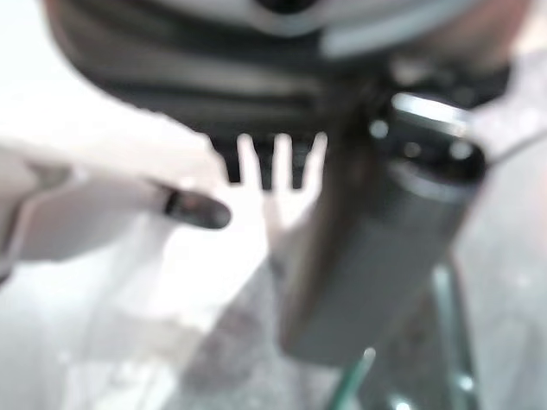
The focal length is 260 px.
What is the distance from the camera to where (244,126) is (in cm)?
6.4

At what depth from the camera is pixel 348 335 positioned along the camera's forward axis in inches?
2.90

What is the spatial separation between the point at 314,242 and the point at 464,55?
45mm

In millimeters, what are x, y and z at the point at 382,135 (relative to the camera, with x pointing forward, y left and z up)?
(49, -21, 13)

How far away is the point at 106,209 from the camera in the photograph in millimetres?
191

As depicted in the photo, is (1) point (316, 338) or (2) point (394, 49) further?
(1) point (316, 338)

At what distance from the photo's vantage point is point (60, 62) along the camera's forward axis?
37.6 cm

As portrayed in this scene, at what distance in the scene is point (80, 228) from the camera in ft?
0.541

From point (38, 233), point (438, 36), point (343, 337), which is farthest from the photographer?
point (38, 233)

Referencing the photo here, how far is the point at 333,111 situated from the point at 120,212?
212 millimetres

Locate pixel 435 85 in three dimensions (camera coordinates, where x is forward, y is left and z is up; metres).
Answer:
(0.048, -0.030, 0.022)

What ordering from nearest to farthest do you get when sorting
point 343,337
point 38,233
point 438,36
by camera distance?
1. point 438,36
2. point 343,337
3. point 38,233

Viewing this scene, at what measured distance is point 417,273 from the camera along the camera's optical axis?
0.053 metres

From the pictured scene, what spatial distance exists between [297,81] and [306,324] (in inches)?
2.51

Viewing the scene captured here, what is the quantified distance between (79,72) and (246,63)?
0.031 meters

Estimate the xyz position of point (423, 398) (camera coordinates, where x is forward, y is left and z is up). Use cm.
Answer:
(12.2, -7.4, -9.5)

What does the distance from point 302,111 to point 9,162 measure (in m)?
0.148

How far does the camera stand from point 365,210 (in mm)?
48

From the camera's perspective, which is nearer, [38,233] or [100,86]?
[100,86]

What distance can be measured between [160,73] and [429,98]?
0.162ft

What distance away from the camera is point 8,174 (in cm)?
12.1

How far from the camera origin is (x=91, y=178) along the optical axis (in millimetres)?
171
